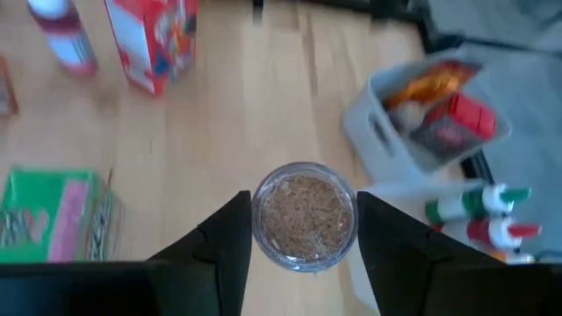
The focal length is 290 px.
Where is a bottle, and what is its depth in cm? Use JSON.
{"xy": [55, 16], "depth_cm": 24.2}
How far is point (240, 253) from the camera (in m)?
0.080
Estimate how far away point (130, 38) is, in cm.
25.1
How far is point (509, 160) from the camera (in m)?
1.744
